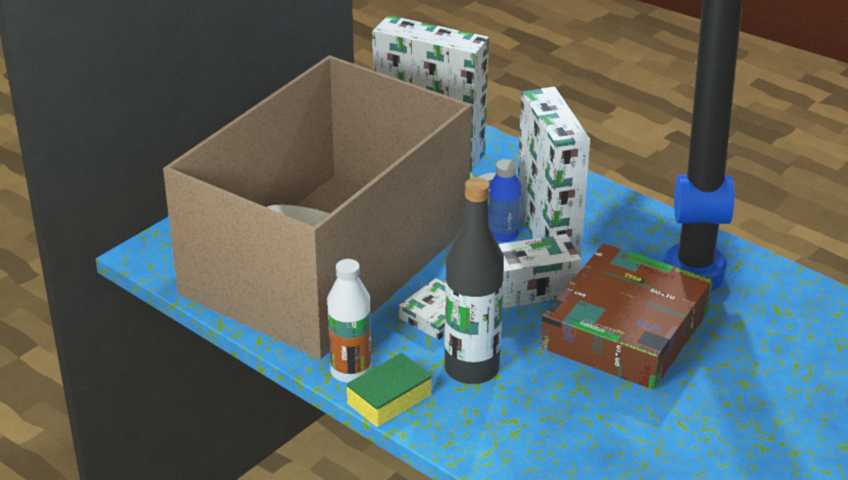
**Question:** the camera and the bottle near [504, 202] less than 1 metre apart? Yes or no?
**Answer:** No.

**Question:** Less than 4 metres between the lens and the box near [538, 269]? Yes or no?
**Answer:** Yes.

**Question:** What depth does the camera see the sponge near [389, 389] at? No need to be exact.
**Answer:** 2.0 metres.

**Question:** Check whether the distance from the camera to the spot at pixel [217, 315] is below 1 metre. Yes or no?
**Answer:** No.

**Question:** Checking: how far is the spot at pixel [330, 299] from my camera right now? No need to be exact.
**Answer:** 2.0 metres.

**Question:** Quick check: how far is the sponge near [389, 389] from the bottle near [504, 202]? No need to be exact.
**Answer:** 0.4 metres.

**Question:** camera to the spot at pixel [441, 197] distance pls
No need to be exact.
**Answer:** 2.3 metres.

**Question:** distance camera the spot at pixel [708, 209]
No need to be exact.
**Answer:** 2.2 metres.

